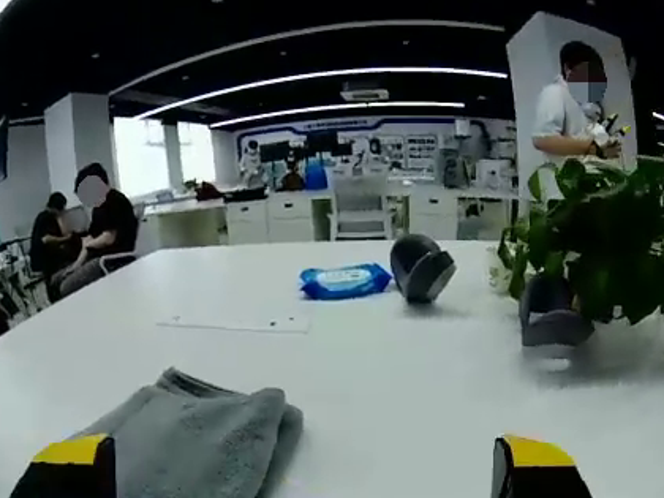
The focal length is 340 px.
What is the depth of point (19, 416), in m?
0.335
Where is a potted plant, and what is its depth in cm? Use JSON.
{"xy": [581, 279], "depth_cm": 33.1}
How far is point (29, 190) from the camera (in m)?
3.560
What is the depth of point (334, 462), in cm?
27.8
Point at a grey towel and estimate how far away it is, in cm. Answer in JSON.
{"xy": [204, 449], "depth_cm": 24.4}
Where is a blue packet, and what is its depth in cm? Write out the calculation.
Position in the image: (356, 280)
Endpoints: (300, 286), (390, 277)
Apparent span = sqrt((390 - 300)^2 + (286 - 277)^2) = 90 px
True span ≈ 17.9 cm
Depth = focal length * true span / apparent span = 340 * 17.9 / 90 = 67.6 cm
